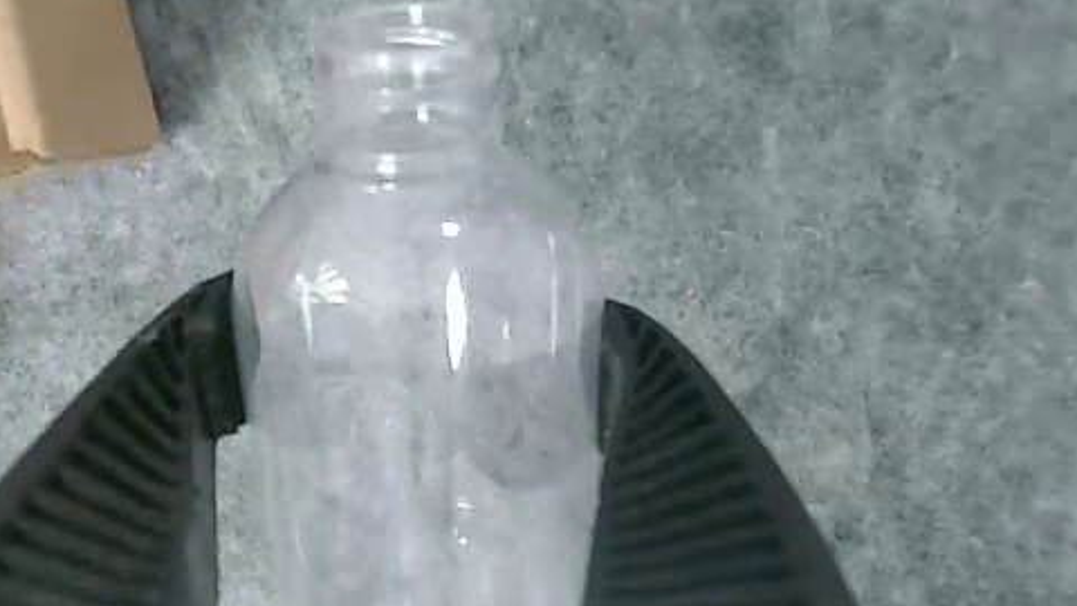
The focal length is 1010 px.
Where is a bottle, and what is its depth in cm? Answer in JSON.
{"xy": [418, 306], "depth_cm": 12.6}
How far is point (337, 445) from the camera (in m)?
0.13
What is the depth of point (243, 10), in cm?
20.0
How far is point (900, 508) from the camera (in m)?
0.20
